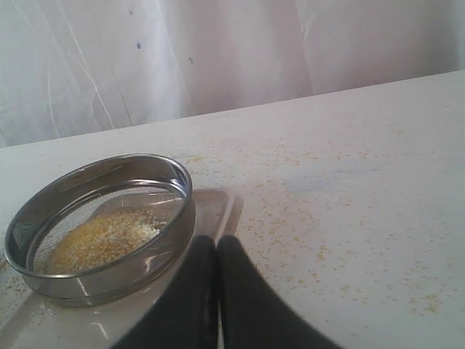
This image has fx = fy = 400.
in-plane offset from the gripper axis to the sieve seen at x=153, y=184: 0.07 meters left, 0.14 meters down.
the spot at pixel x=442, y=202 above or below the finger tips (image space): Above.
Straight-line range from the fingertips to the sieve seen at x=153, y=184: 0.42 meters.
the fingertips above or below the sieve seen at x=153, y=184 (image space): Below.
